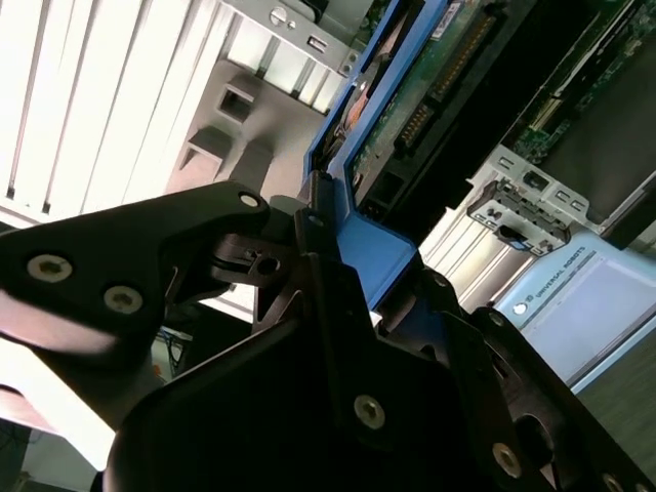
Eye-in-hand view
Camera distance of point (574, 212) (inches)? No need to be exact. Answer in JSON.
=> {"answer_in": 12}
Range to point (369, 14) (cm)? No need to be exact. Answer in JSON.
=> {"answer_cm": 25}
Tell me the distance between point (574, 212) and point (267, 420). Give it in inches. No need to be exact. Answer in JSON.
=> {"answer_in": 12}
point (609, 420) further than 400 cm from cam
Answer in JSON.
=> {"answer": false}
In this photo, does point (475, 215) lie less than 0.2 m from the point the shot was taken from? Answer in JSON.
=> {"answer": false}
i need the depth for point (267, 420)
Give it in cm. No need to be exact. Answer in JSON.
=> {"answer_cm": 6}
